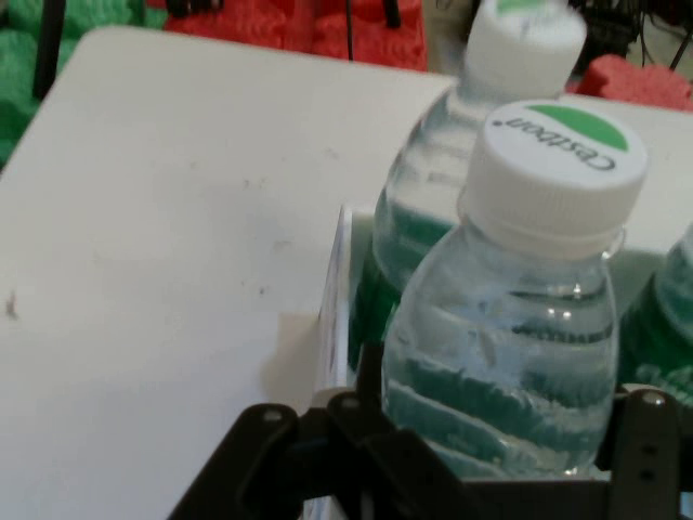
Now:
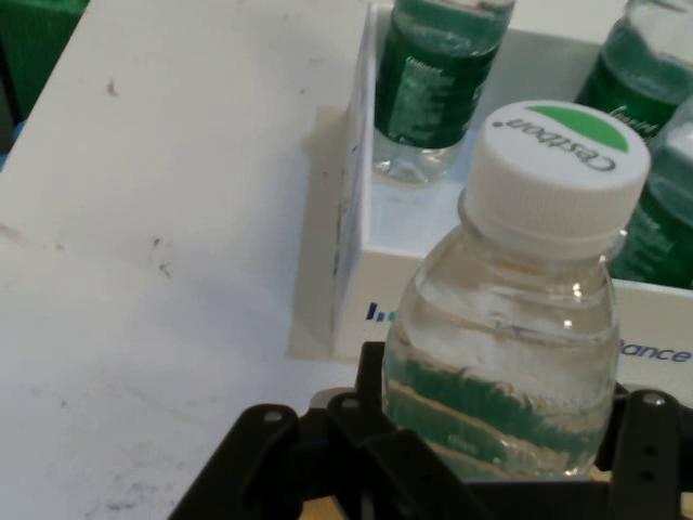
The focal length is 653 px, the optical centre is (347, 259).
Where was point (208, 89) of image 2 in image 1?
[139, 296]
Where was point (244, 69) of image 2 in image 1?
[188, 263]
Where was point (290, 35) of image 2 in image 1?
[250, 209]
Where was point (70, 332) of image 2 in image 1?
out of view
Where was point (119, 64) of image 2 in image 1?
[26, 267]
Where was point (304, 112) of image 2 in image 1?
[263, 322]
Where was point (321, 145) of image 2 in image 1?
[282, 375]
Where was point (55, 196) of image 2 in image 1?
out of view
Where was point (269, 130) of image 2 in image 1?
[214, 355]
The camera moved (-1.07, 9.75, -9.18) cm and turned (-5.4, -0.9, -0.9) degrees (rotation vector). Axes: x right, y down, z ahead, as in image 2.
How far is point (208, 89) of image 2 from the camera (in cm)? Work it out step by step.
Same point in image 1: (139, 296)
Lens distortion: small
With the camera's turn undone = (139, 296) rotated by (5.4, 0.9, 0.9) degrees = (150, 231)
Shift in y = 231 - 89 = 142 px
Pixels from centre = 231 - 259 = -28 px
Depth = (focal length × move down - pixels from centre × move ahead) / shift = (653 × 9.75 - (-28) × (-9.18)) / 142 = (6366.75 - 257.04) / 142 = 6109.71 / 142 = 43.0 cm
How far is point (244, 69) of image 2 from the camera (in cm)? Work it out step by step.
Same point in image 1: (188, 263)
Lens distortion: small
With the camera's turn undone = (188, 263) rotated by (5.4, 0.9, 0.9) degrees = (199, 199)
Shift in y = 199 - 69 = 130 px
Pixels from centre = 199 - 259 = -60 px
Depth = (focal length × move down - pixels from centre × move ahead) / shift = (653 × 9.75 - (-60) × (-9.18)) / 130 = (6366.75 - 550.8) / 130 = 5815.95 / 130 = 44.7 cm
